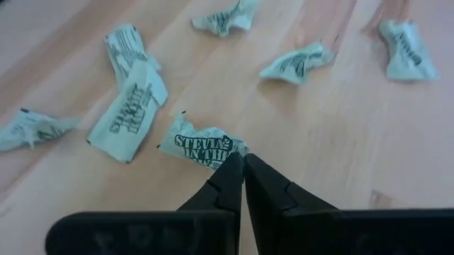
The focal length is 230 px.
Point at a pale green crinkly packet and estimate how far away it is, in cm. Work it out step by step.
Pixel: (206, 145)
Opposite edges: (197, 162), (213, 127)
Size in pixels = √((213 − 197)² + (162 − 127)²) = 38 px
Real size ≈ 2.3 cm
Depth = focal length × real size ÷ size in pixels = 230 × 2.3 ÷ 38 = 13.9 cm
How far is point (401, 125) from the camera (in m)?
0.149
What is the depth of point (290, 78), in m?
0.151
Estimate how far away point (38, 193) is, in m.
0.121
